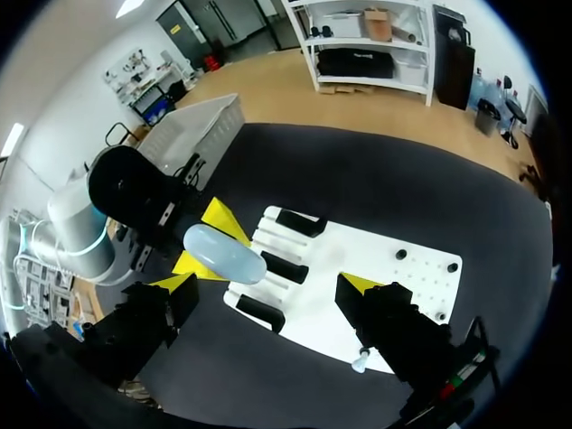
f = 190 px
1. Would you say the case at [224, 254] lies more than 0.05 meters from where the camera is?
yes
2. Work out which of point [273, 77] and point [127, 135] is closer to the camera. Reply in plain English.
Point [273, 77] is in front.
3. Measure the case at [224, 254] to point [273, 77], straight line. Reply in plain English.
It comes to 2.7 meters.
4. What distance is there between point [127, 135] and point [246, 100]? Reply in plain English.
Approximately 2.5 meters.
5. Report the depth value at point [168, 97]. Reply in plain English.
2.6 meters or so.
